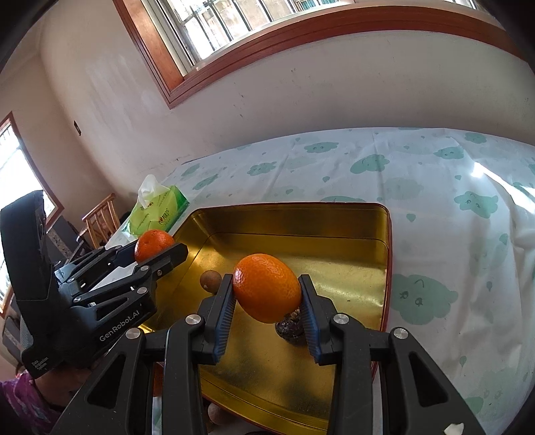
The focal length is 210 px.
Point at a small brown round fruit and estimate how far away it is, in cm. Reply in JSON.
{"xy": [211, 279], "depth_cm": 20.6}
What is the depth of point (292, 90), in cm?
47.5
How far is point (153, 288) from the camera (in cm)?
12.5
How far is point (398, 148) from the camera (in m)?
0.275
